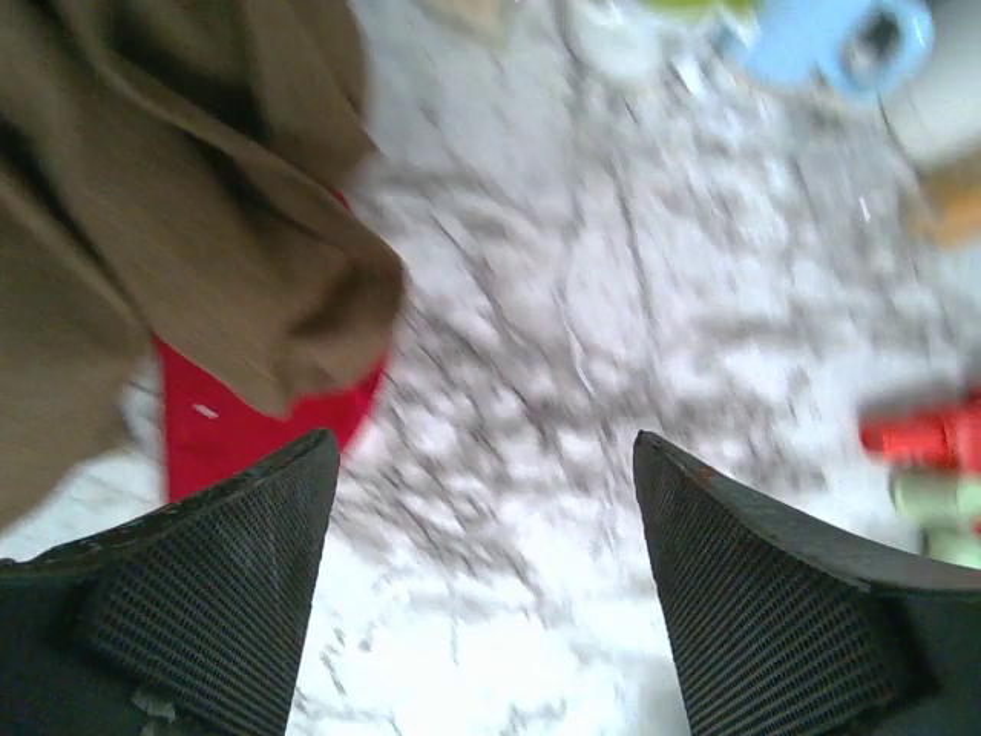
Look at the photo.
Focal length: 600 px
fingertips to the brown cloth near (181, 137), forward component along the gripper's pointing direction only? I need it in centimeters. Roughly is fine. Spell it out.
twelve centimetres

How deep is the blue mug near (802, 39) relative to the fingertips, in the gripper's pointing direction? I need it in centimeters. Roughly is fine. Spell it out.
thirty centimetres

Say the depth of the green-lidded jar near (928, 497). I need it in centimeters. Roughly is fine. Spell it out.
thirty-seven centimetres

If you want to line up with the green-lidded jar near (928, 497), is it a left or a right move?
right

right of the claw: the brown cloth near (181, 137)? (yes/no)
no

